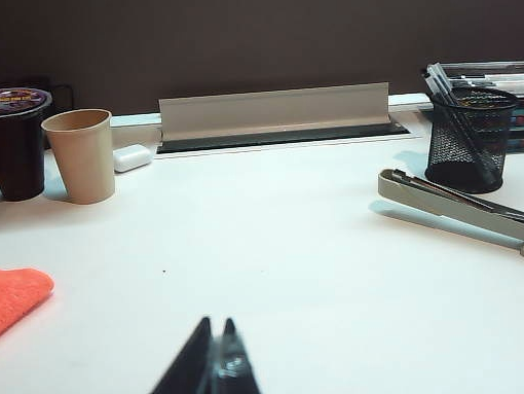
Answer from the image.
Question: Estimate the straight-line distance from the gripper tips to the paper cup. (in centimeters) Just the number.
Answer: 44.7

